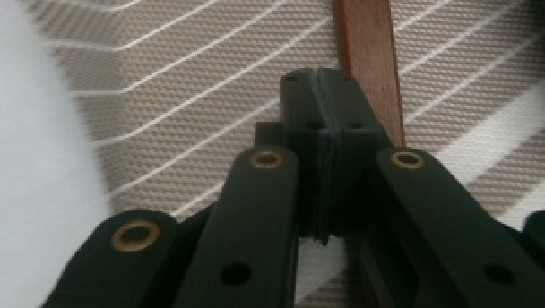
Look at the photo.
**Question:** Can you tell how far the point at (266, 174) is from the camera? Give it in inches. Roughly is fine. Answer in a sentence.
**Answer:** Along the camera's viewing axis, the point at (266, 174) is 3 in out.

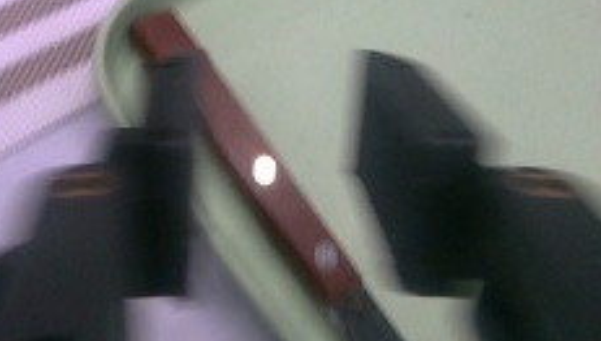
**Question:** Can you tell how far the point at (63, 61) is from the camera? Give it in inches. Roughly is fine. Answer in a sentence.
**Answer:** Along the camera's viewing axis, the point at (63, 61) is 7 in out.

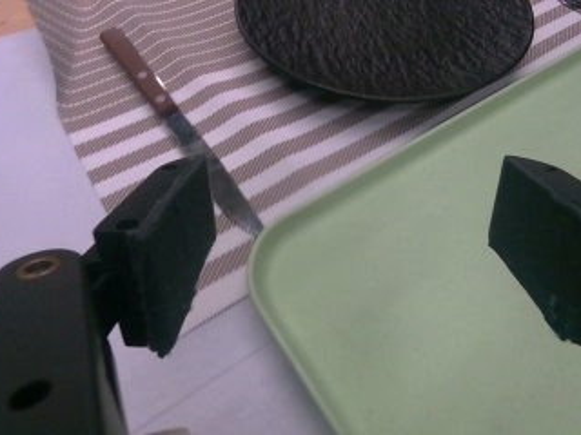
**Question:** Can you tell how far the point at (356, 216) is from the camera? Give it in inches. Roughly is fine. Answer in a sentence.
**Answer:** Along the camera's viewing axis, the point at (356, 216) is 8 in out.

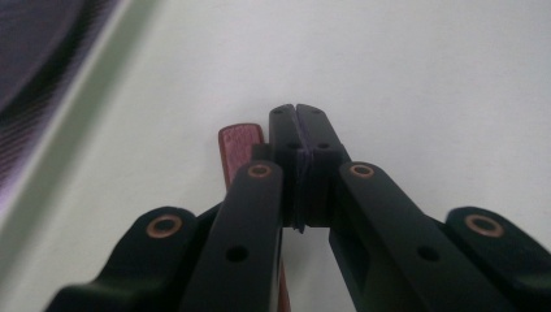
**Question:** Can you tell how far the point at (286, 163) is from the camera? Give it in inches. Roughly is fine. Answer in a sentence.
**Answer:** Along the camera's viewing axis, the point at (286, 163) is 3 in out.

